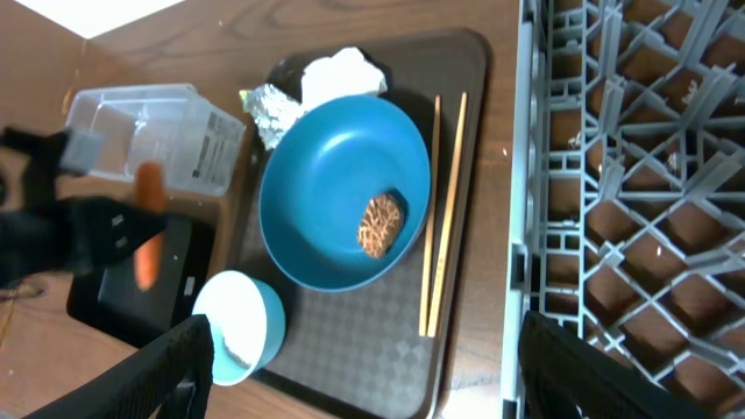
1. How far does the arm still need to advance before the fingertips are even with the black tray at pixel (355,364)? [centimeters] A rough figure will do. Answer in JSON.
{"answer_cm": 21}
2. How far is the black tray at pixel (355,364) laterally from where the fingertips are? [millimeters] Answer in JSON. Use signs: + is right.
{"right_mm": -15}
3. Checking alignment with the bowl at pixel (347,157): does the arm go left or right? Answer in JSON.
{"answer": "left"}
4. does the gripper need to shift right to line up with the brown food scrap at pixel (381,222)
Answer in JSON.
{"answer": true}
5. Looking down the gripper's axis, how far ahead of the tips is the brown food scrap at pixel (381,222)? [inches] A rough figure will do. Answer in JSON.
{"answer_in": 10}
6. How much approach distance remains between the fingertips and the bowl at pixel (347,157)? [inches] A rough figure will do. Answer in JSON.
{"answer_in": 14}
